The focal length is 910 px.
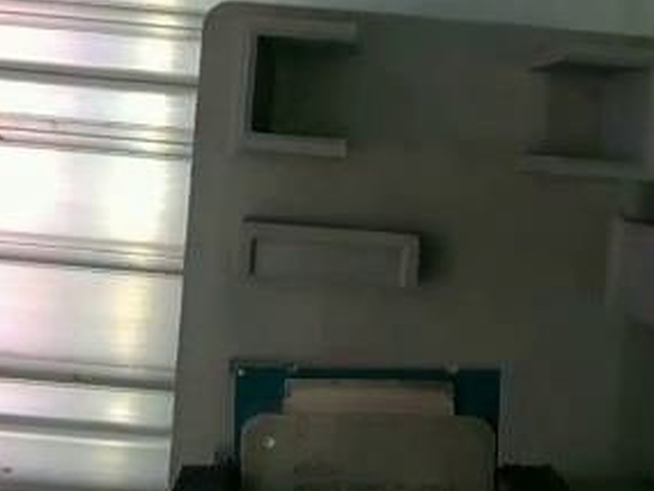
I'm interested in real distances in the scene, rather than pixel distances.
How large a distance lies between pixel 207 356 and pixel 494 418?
0.160 metres

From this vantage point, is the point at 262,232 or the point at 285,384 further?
the point at 262,232

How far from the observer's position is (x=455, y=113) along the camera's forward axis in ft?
0.973

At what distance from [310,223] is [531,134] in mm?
78

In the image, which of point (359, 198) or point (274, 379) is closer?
point (274, 379)

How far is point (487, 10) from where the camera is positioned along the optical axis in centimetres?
29.8

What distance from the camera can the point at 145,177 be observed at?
301 mm

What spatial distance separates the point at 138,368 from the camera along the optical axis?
12.20 inches

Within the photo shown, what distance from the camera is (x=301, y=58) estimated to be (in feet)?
0.957

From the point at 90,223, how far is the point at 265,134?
0.079m

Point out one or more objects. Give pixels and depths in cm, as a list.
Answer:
- grey tray (496, 166): 30.0 cm

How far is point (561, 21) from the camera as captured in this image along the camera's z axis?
29.9 cm

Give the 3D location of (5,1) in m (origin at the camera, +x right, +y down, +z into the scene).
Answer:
(-0.107, -0.081, 0.293)

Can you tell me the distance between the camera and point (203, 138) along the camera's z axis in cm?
29.4

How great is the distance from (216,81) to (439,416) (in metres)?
0.171

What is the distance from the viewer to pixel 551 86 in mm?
296

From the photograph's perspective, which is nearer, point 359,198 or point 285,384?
point 285,384

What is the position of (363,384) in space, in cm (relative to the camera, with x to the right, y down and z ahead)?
(0.6, 2.3, 15.7)
